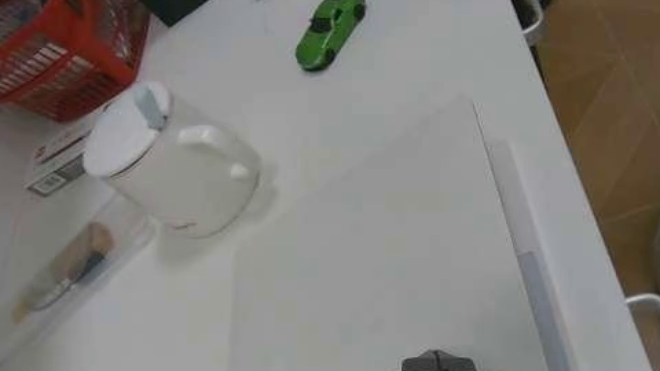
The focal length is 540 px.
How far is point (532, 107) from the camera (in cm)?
35.2
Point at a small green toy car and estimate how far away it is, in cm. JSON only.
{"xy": [338, 14], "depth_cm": 46.1}
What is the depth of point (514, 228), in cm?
31.7
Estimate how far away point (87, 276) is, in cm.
48.0
